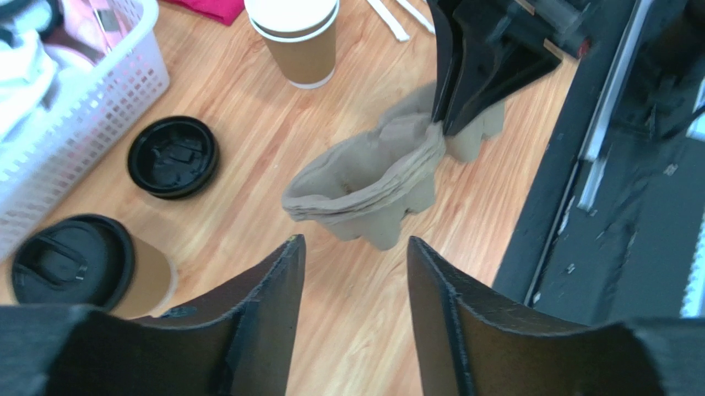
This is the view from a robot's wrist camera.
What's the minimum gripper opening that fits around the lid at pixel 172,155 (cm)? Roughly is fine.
Just about 9 cm.
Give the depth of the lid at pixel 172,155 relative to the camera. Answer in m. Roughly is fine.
Roughly 0.38 m from the viewpoint.
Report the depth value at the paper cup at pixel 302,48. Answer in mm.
The camera is 343 mm from the paper cup at pixel 302,48.
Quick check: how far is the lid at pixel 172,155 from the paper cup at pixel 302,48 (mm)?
About 178 mm apart.
